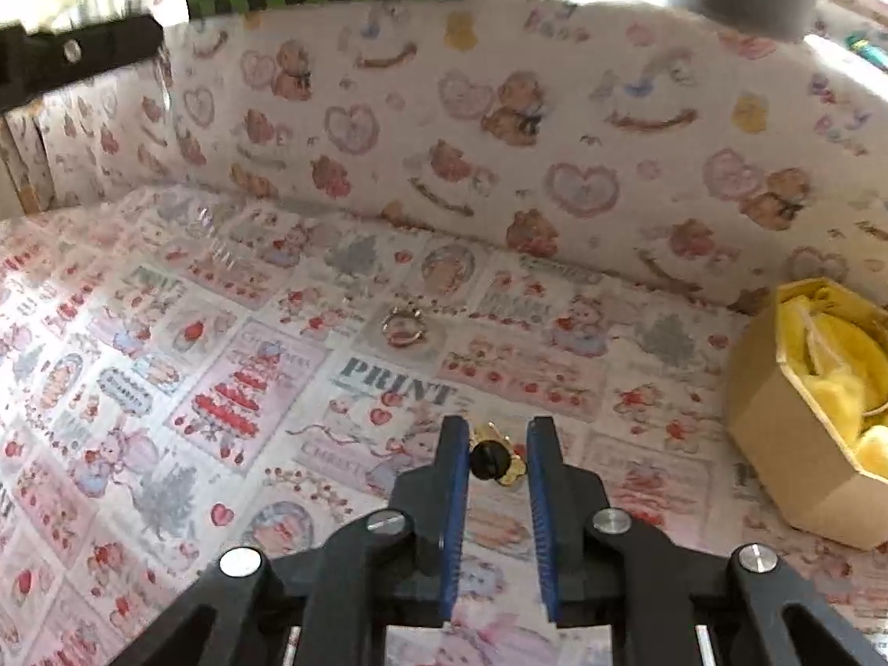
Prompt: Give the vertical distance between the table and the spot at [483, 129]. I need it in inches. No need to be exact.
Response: 3 inches

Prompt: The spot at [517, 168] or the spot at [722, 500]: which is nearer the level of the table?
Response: the spot at [722, 500]

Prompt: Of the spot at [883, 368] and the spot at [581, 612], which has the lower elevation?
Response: the spot at [883, 368]

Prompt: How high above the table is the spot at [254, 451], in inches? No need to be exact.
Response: 0 inches

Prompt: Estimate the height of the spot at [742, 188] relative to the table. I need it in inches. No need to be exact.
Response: 3 inches

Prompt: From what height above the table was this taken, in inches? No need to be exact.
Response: 7 inches

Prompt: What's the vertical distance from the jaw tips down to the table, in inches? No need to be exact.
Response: 2 inches

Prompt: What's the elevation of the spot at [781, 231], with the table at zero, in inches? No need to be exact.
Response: 2 inches

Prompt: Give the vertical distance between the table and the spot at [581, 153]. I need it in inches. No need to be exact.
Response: 3 inches

